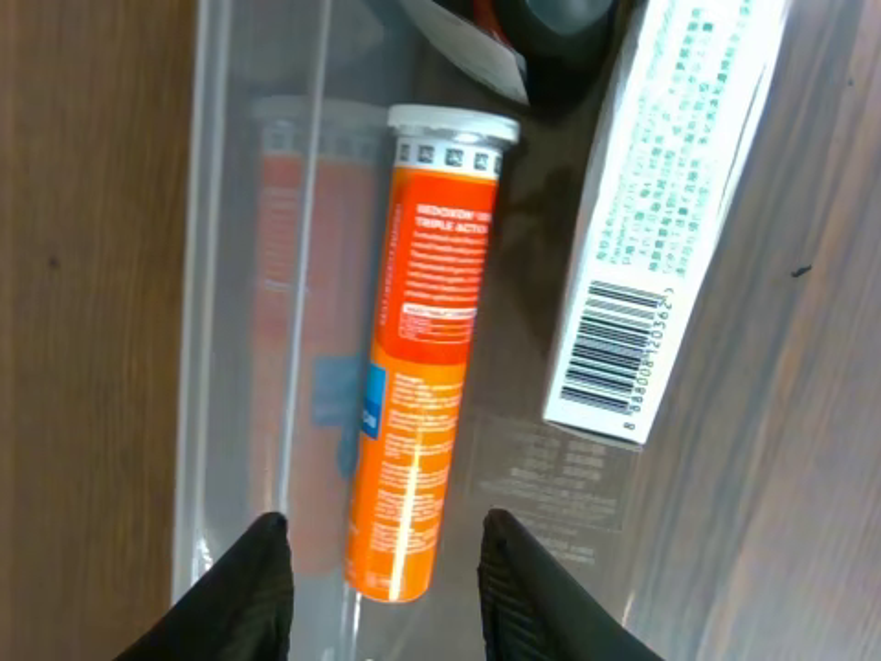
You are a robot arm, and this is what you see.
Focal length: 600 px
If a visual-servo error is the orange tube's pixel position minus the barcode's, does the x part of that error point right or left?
Left
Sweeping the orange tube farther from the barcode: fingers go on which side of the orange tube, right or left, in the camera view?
Right
